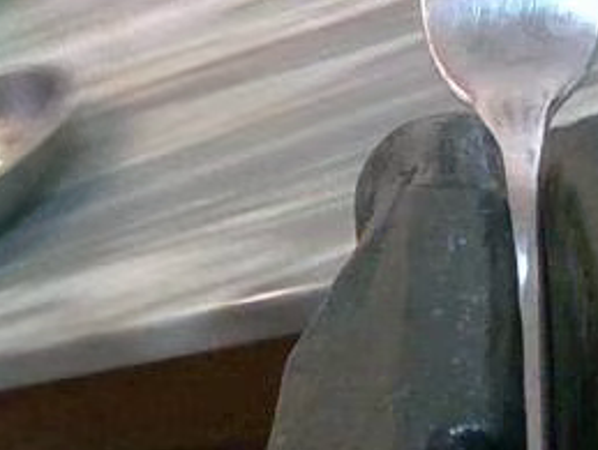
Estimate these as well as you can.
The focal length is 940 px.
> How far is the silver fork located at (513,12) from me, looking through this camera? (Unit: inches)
Its depth is about 4.3 inches.
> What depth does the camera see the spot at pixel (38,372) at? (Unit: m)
Roughly 0.323 metres.
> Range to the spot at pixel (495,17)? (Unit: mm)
It's 109 millimetres away.
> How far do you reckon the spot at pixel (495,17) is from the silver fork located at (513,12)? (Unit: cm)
My estimate is 0.2 centimetres.
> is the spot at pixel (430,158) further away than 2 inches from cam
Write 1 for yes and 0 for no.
1
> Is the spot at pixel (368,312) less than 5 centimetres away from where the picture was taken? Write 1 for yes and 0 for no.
0
